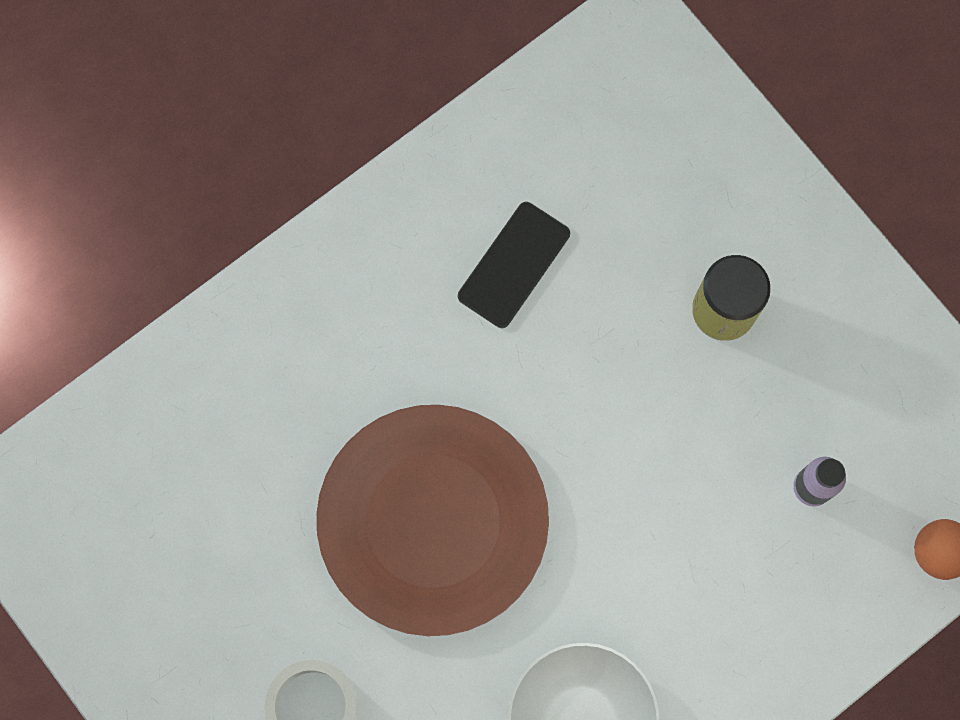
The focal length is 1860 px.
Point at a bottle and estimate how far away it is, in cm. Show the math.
Position in the image: (819, 481)
Edges: (808, 465), (832, 497)
Span in pixels = √((832 - 808)² + (497 - 465)²) = 40 px
Real span ≈ 4.3 cm
Depth = focal length × real span / span in pixels = 1860 × 4.3 / 40 = 199.9 cm
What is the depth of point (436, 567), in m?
2.067
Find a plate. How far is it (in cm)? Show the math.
Position in the image: (432, 520)
Edges: (316, 520), (548, 520)
Span in pixels = 548 - 316 = 232 px
Real span ≈ 25.8 cm
Depth = focal length × real span / span in pixels = 1860 × 25.8 / 232 = 206.8 cm
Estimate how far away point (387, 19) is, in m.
3.121
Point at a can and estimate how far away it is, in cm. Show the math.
Position in the image: (731, 297)
Edges: (701, 282), (760, 312)
Span in pixels = √((760 - 701)² + (312 - 282)²) = 66 px
Real span ≈ 7.2 cm
Depth = focal length × real span / span in pixels = 1860 × 7.2 / 66 = 202.9 cm
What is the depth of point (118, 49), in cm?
310.7
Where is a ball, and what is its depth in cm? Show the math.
Position in the image: (939, 549)
Edges: (937, 520), (937, 577)
Span in pixels = 577 - 520 = 57 px
Real span ≈ 6.2 cm
Depth = focal length × real span / span in pixels = 1860 × 6.2 / 57 = 202.3 cm
